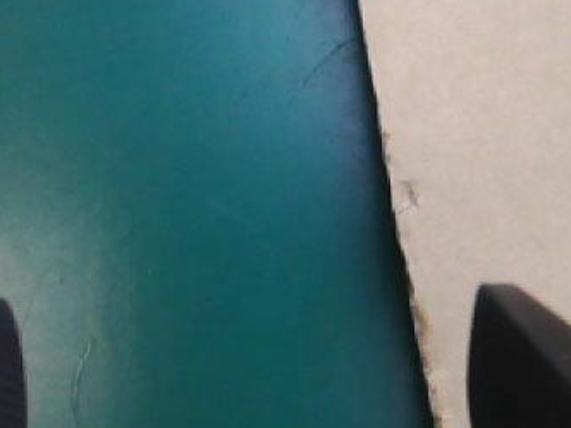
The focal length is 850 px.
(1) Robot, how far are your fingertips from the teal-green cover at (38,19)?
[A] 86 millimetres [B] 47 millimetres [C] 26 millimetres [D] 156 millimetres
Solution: D
